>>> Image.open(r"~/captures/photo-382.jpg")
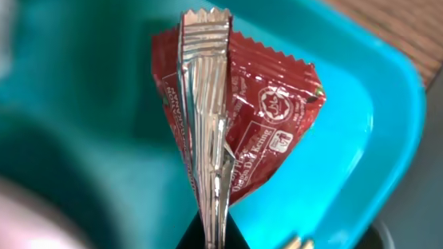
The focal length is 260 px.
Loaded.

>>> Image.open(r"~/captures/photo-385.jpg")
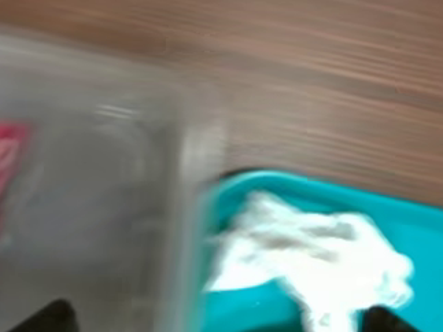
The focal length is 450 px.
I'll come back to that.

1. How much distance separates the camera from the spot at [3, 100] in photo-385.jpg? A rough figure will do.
0.25 metres
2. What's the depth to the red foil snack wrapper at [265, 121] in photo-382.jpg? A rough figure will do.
0.08 metres
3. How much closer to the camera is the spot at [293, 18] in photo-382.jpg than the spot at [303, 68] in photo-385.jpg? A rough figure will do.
0.17 metres
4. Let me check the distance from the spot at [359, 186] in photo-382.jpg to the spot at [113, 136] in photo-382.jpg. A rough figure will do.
0.13 metres
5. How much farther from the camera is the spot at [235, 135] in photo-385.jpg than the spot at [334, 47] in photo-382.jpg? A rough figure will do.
0.15 metres
